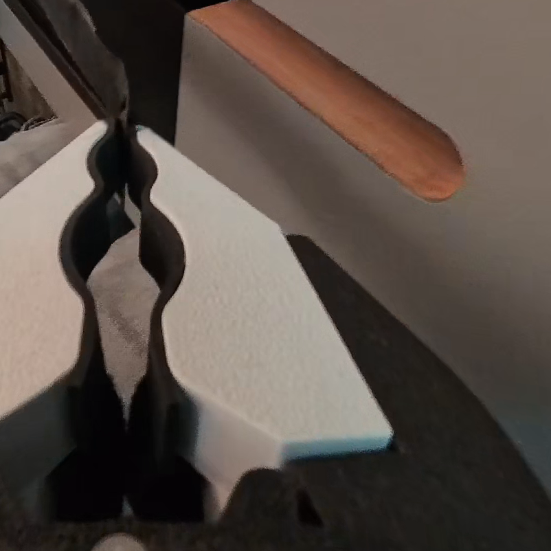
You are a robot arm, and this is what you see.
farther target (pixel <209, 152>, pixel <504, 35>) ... pixel <209, 152>
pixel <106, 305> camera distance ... 316 millimetres
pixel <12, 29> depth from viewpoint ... 395 millimetres
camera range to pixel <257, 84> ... 183 millimetres
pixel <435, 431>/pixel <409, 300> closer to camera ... pixel <435, 431>
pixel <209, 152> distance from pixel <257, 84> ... 50 millimetres
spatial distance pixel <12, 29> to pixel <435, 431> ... 451 millimetres
